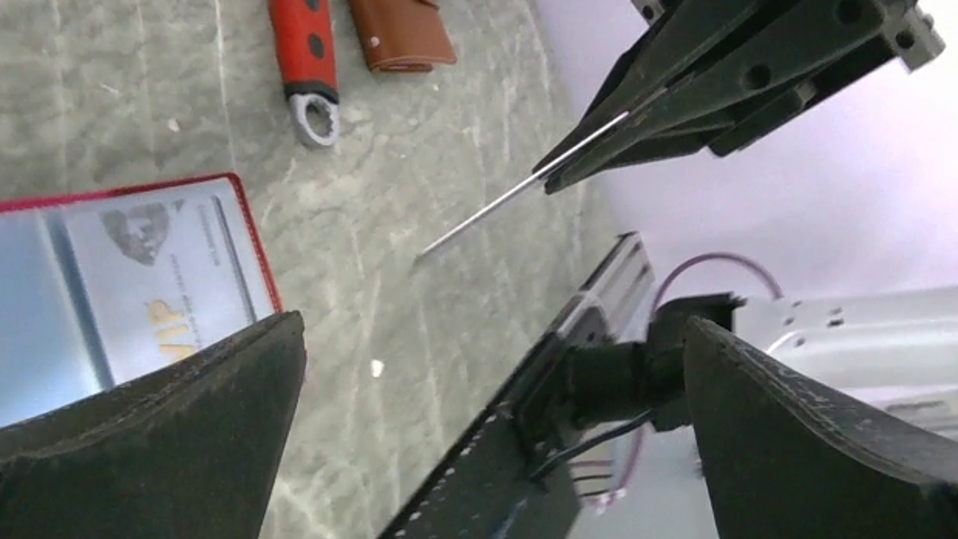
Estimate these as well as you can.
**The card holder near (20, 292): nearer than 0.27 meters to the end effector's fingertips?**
yes

